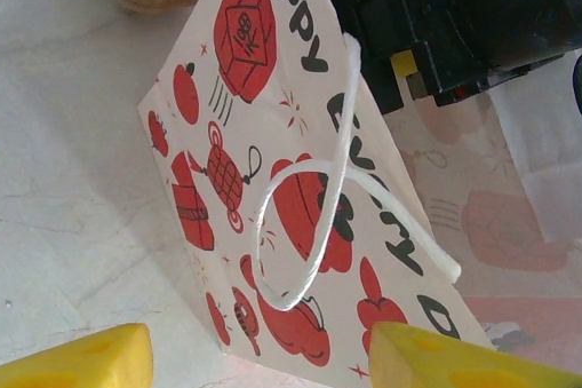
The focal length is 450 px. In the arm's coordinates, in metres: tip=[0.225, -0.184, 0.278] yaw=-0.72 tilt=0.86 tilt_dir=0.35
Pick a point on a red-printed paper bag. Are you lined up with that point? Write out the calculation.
Red-printed paper bag: pixel (244, 104)
Going straight down, the gripper lands at: (78, 318)
Offset right in the image ~ 0.034 m
Offset up in the image ~ 0.092 m
Image right, in the arm's axes = (cos(yaw), sin(yaw)) = (cos(-0.72), sin(-0.72)) = (0.752, -0.659)
Image up, in the arm's axes = (-sin(yaw), cos(yaw)) = (0.659, 0.752)
Move = offset right * image right + offset up * image up = 0.034 * (0.752, -0.659) + 0.092 * (0.659, 0.752) = (0.086, 0.047) m
New position = tip + move = (0.225, -0.184) + (0.086, 0.047) = (0.311, -0.137) m
Length of the move = sqrt(0.086**2 + 0.047**2) = 0.098 m
Lined up (within 0.02 m)? 0.098 >= 0.02, so no
